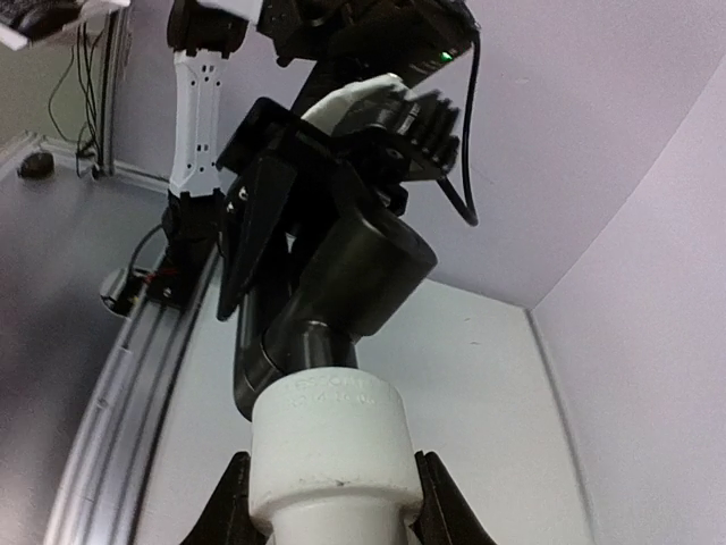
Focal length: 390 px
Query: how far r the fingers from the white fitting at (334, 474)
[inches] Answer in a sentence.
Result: The gap from the gripper tips to the white fitting at (334, 474) is around 1.2 inches.
